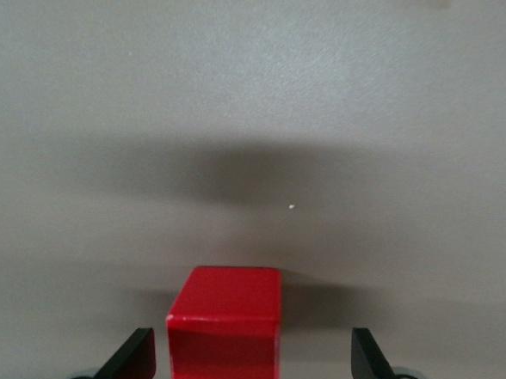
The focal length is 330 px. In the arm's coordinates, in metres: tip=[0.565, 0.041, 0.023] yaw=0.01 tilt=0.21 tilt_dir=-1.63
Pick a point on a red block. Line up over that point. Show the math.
Red block: at (225, 333)
Going straight down, the gripper lands at: (253, 335)
Gap right in the picture ≈ -0.011 m
Gap up in the picture ≈ 0.014 m
Picture right, in the arm's axes = (cos(yaw), sin(yaw)) = (cos(0.01), sin(0.01)) = (1.000, 0.010)
Picture up, in the arm's axes = (-sin(yaw), cos(yaw)) = (-0.010, 1.000)
Move = gap right * picture right + gap up * picture up = -0.011 * (1.000, 0.010) + 0.014 * (-0.010, 1.000) = (-0.011, 0.014) m
Target = tip + move = (0.565, 0.041) + (-0.011, 0.014) = (0.554, 0.055) m
Distance to move = sqrt((-0.011)^2 + 0.014^2) = 0.018 m
Lined up to begin with (within 0.02 m)? 0.018 < 0.02, so yes
